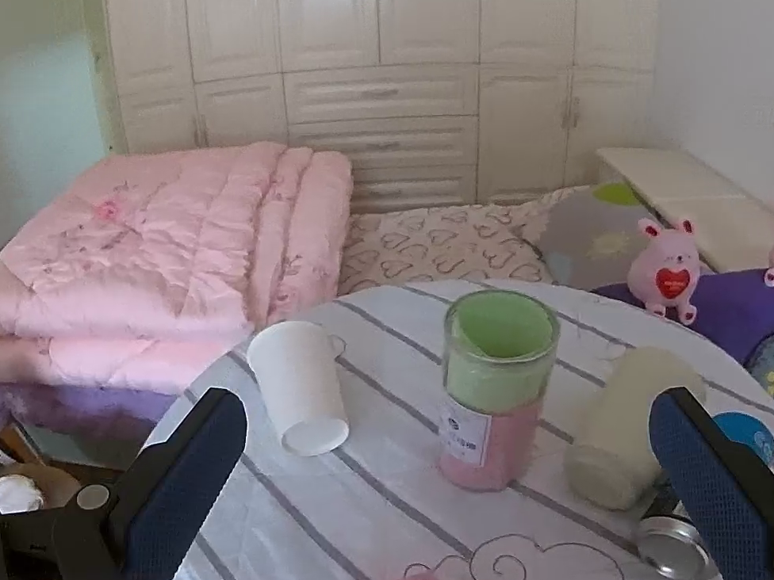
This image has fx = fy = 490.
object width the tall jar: 2.3 in
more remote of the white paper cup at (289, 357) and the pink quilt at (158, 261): the pink quilt
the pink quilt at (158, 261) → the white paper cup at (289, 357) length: 28.4 in
